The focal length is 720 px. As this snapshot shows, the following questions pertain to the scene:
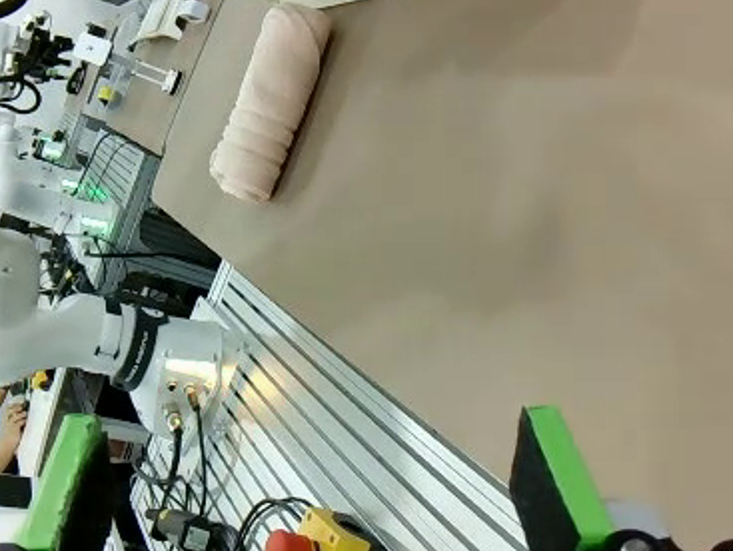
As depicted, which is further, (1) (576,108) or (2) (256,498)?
(2) (256,498)

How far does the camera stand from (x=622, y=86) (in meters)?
0.409

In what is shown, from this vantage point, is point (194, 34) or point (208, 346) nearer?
point (208, 346)

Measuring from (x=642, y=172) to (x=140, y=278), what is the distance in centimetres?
193.2

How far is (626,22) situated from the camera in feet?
1.374

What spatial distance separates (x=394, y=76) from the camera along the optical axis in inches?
24.87

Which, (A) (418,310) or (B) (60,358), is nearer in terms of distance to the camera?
(A) (418,310)

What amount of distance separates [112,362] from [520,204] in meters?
0.741

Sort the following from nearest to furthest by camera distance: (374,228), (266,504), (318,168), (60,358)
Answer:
(374,228)
(318,168)
(266,504)
(60,358)

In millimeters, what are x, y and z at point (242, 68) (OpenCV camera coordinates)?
(-174, -294, 993)

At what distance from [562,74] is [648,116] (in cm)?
8.6

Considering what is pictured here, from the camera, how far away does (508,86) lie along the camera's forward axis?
0.500m

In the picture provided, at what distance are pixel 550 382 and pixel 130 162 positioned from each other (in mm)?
1924

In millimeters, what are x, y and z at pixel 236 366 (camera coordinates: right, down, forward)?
(-189, 134, 1045)

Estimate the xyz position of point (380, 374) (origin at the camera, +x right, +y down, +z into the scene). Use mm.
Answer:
(11, 72, 526)

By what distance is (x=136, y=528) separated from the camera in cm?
120.0

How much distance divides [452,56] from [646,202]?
0.821 feet

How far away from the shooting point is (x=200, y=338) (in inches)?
42.35

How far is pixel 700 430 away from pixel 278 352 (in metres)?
0.713

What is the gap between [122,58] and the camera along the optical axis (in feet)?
7.080

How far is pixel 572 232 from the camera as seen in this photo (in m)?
0.415

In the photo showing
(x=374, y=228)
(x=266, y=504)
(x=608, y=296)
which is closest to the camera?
(x=608, y=296)

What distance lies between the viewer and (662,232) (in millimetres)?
362
